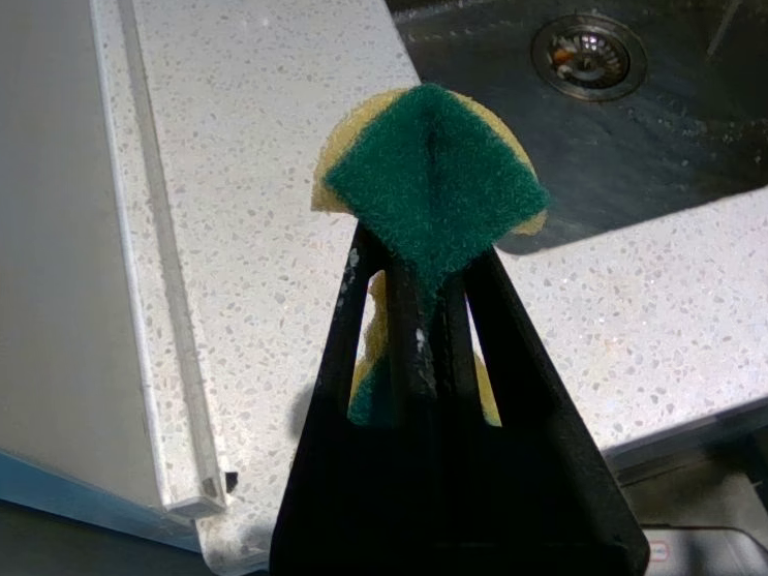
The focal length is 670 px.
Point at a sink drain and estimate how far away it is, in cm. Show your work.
Position in the image: (590, 61)
Opposite edges: (535, 39), (643, 75)
Size in pixels = sqrt((643 - 535)**2 + (75 - 39)**2) = 114 px
Physical size ~ 11.8 cm
Depth = focal length * physical size / size in pixels = 670 * 11.8 / 114 = 69.4 cm
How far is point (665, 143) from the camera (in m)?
0.647
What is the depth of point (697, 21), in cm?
71.7
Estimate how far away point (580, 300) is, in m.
0.330
